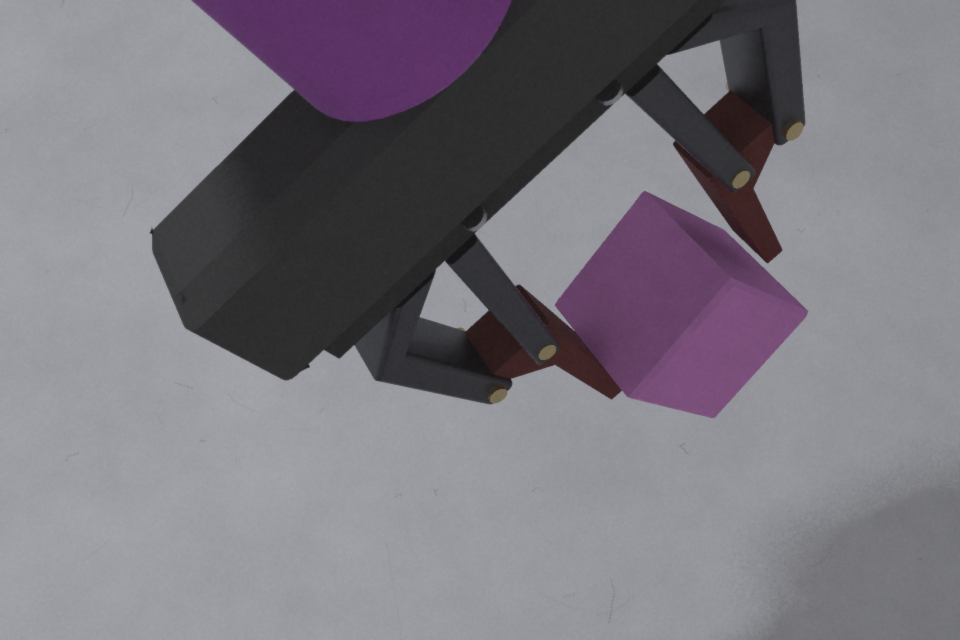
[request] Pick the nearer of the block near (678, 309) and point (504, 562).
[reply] block near (678, 309)
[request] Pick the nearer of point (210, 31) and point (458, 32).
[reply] point (458, 32)
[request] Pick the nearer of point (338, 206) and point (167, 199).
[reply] point (338, 206)
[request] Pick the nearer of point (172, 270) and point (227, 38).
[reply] point (172, 270)
